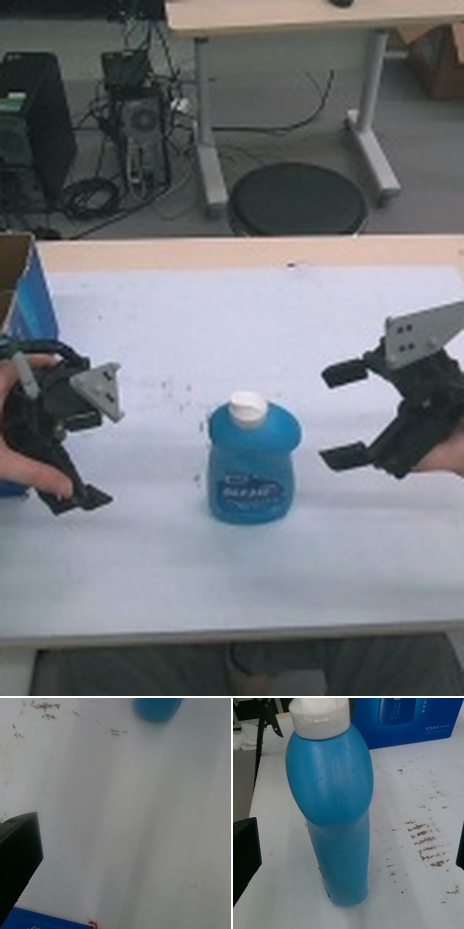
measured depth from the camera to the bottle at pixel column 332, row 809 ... 11.2 cm
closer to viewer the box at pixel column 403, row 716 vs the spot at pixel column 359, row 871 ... the spot at pixel column 359, row 871
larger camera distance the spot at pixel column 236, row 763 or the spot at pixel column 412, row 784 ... the spot at pixel column 236, row 763
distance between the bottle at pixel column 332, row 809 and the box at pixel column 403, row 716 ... 33.7 cm
